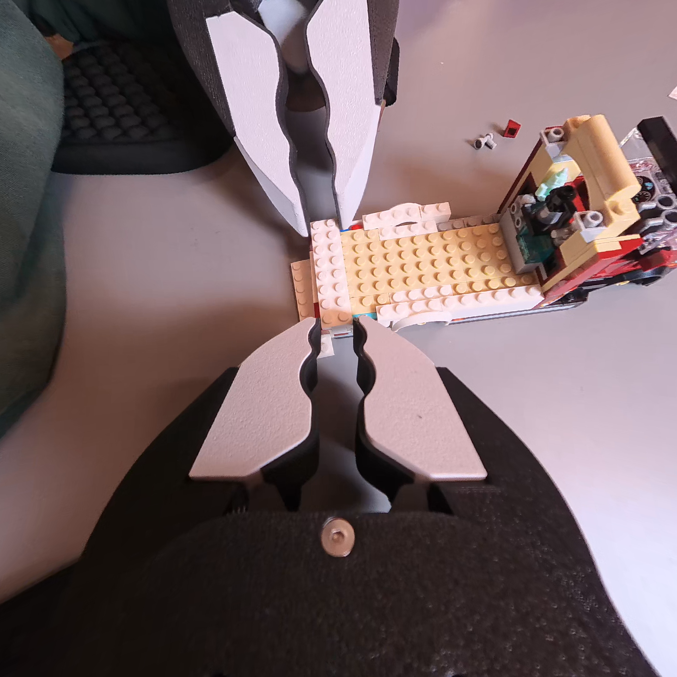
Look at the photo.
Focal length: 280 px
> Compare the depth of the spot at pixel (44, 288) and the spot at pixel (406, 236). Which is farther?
The spot at pixel (44, 288)
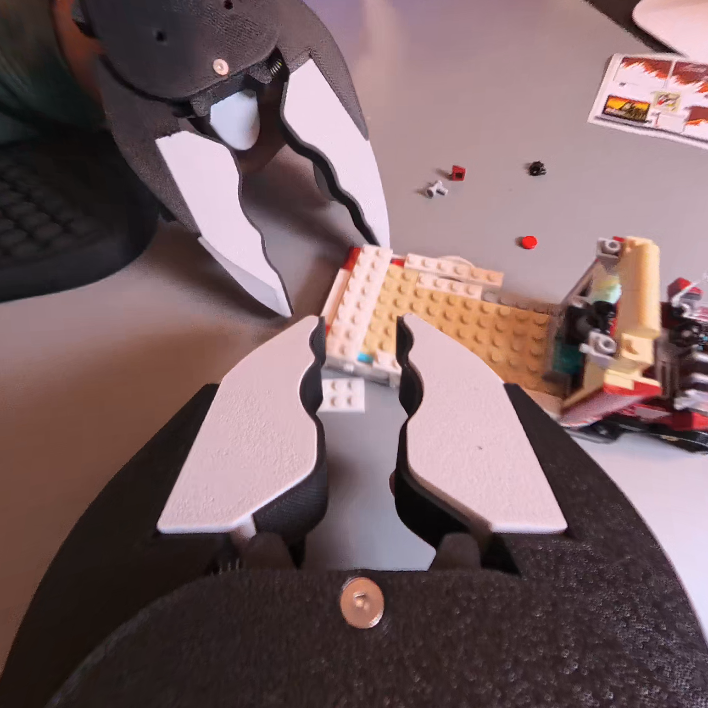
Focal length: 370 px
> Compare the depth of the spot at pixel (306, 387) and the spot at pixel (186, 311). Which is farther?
The spot at pixel (186, 311)
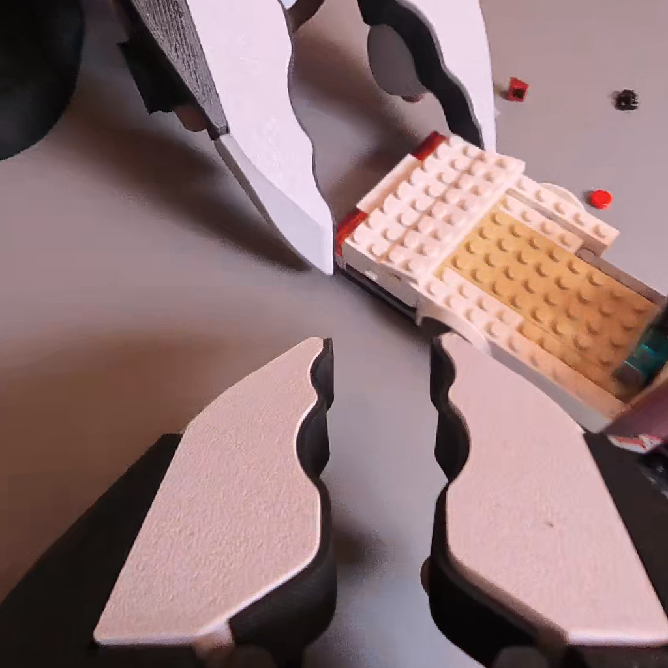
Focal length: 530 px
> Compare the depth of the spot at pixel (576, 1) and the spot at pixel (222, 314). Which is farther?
The spot at pixel (576, 1)
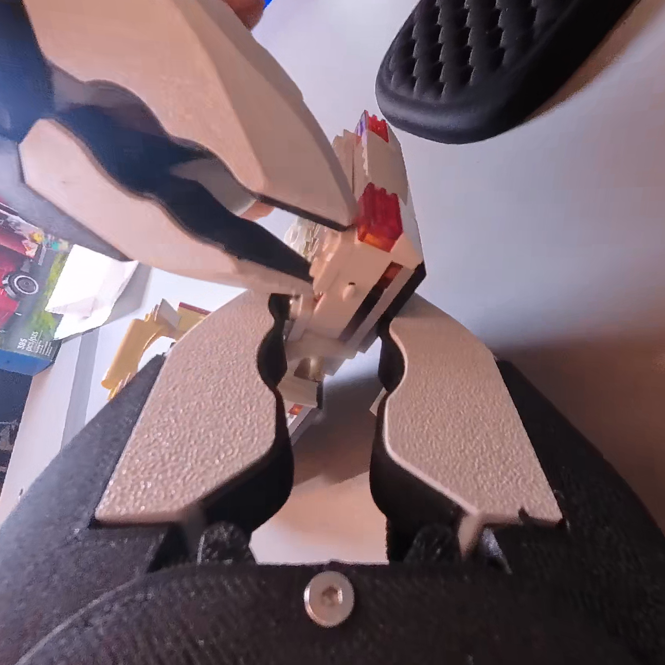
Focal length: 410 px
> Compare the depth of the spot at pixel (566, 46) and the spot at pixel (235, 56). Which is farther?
The spot at pixel (566, 46)
